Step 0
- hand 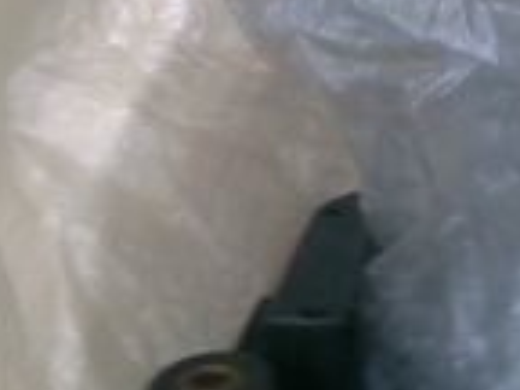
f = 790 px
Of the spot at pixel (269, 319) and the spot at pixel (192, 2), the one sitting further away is the spot at pixel (192, 2).
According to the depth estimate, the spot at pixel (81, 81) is 14.6 cm from the camera.
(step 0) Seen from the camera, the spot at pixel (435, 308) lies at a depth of 8.6 cm.
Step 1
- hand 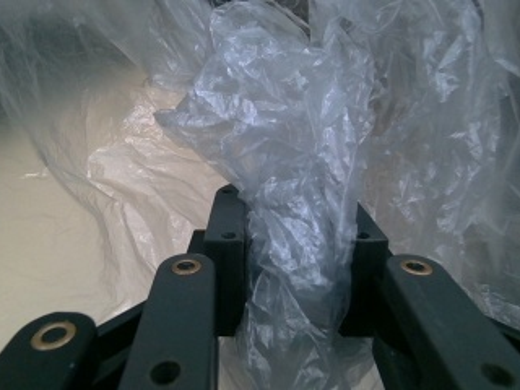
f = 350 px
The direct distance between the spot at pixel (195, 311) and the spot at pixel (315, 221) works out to 3.8 cm.
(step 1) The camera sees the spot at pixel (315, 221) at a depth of 8.7 cm.
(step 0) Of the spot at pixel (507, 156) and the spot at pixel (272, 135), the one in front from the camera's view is the spot at pixel (507, 156).
